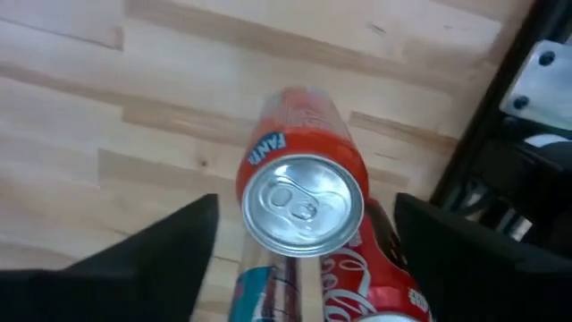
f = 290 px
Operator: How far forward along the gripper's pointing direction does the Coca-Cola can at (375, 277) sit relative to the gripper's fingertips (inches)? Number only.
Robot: 1.6
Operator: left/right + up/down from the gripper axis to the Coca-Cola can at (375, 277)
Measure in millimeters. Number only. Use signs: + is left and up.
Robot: (-44, -71)
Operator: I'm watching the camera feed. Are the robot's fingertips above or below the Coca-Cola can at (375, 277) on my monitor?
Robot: above
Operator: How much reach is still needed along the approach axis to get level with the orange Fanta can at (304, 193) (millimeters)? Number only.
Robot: 16
